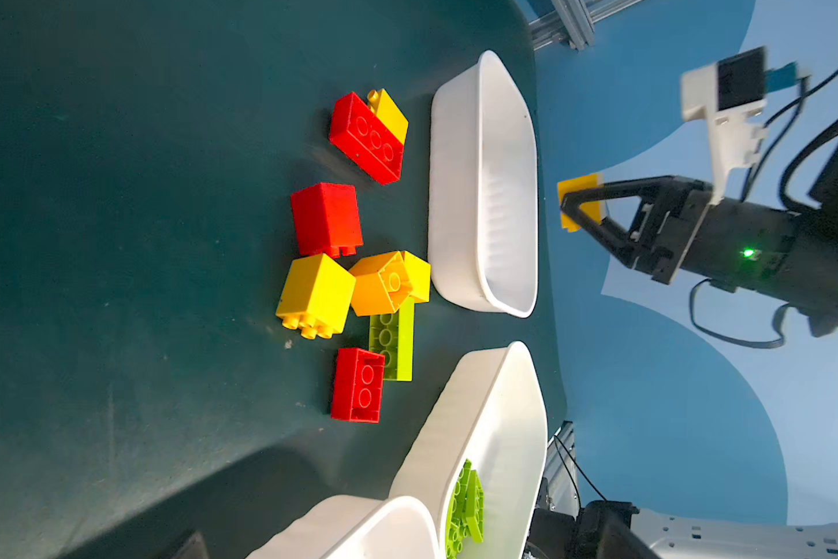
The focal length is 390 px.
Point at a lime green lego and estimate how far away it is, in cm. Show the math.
Pixel: (389, 328)
Edge pixels: (369, 339), (413, 341)
Span in the image = √((413 − 369)² + (341 − 339)²) = 44 px
True span ≈ 3.6 cm
Depth = focal length × true span ÷ span in the image = 390 × 3.6 ÷ 44 = 31.9 cm
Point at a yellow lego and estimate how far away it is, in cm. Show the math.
Pixel: (316, 296)
Edge pixels: (304, 337), (329, 257)
Span in the image = √((329 − 304)² + (337 − 257)²) = 84 px
True span ≈ 5.3 cm
Depth = focal length × true span ÷ span in the image = 390 × 5.3 ÷ 84 = 24.6 cm
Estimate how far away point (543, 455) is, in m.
0.464
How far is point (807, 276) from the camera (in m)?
0.258
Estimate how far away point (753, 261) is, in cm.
27.2
